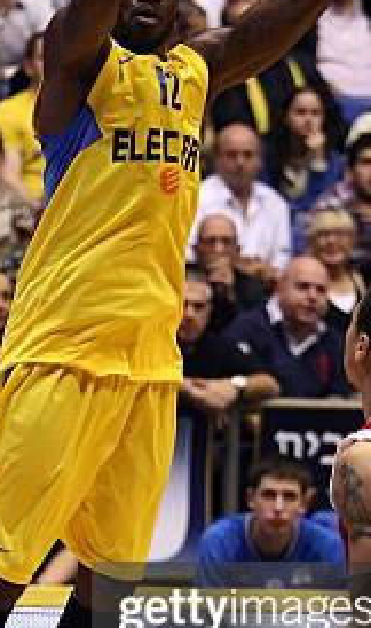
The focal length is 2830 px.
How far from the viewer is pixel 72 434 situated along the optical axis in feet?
25.7

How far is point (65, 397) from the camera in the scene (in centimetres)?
784

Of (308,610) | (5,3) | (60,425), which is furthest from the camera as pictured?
(5,3)

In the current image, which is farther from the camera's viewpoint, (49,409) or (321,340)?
(321,340)

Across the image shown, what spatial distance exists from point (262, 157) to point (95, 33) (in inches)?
290

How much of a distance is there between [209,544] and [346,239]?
252 cm

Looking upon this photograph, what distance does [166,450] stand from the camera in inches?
318

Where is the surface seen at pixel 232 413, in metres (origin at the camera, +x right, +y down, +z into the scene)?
(0.19, 0.41, 11.67)

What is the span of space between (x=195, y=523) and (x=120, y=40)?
401 cm

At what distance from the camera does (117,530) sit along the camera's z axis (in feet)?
26.2

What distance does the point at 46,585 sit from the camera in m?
11.1

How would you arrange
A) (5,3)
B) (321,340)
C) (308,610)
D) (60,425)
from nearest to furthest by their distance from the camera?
(60,425)
(308,610)
(321,340)
(5,3)

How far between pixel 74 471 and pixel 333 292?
18.3 feet

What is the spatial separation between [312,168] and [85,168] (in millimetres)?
7124

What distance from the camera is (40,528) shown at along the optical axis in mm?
7842

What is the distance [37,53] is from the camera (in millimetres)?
14520

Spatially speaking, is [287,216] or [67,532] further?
[287,216]

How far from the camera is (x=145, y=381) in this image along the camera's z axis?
796 centimetres

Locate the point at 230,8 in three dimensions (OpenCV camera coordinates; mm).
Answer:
(238, -1622, 15068)

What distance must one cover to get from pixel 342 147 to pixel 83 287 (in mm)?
7566

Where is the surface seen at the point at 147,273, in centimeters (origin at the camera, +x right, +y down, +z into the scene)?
(-11, -11, 792)

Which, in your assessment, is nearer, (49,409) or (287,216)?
(49,409)

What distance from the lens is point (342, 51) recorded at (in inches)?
635
